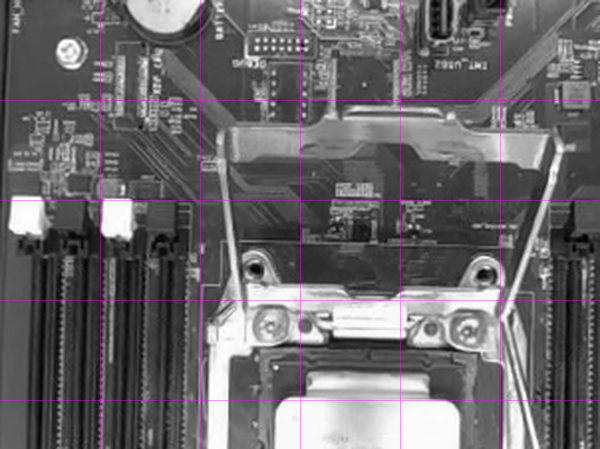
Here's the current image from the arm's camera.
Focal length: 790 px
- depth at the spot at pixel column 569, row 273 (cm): 18.7
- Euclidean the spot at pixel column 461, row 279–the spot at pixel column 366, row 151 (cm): 3.8
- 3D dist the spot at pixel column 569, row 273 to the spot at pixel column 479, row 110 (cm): 4.4
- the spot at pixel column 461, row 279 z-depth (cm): 19.1
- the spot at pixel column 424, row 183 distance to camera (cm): 19.0
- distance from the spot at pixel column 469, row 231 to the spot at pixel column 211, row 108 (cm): 6.9
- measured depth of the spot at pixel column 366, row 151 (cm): 18.9
